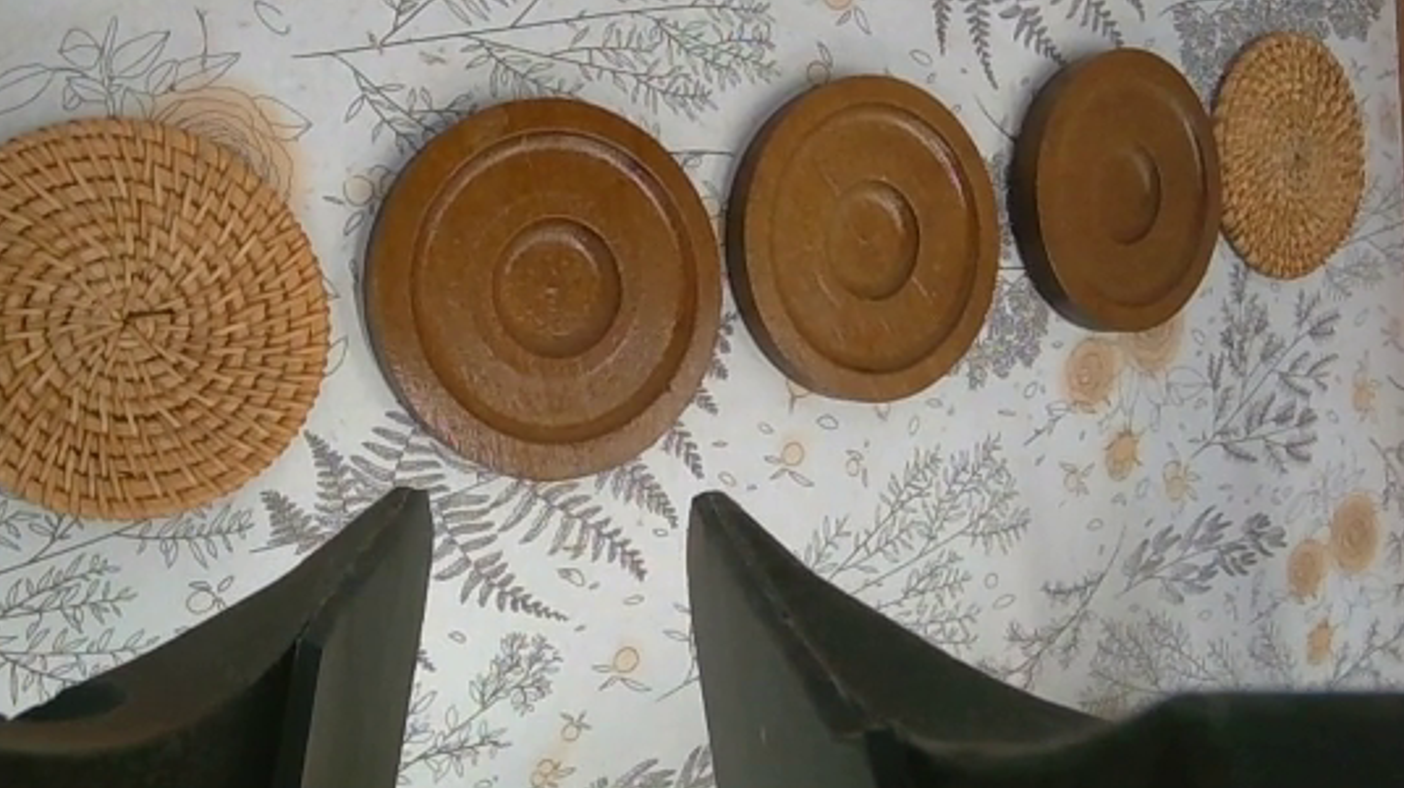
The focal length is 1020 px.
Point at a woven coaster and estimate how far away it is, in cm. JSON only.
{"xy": [111, 312], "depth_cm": 24.7}
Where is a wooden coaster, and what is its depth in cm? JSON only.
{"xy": [540, 268], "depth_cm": 29.5}
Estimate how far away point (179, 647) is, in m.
0.089
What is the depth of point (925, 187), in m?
0.350
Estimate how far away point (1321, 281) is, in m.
0.464
